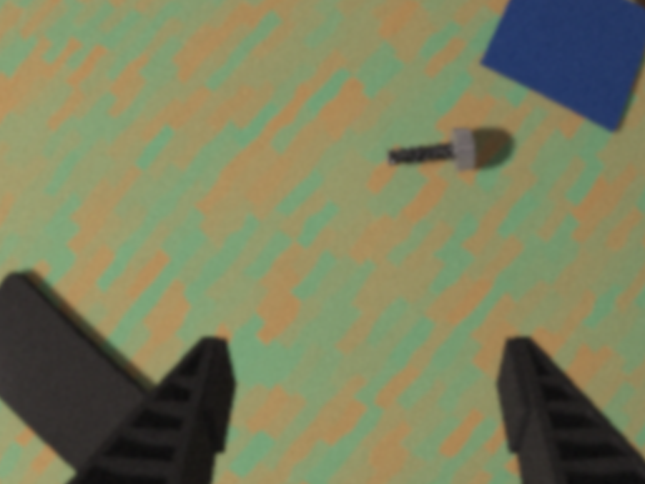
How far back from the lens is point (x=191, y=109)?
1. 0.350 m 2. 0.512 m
1
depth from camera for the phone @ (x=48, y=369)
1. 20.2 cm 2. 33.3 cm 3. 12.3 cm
2
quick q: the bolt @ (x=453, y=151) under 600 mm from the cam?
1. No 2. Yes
2
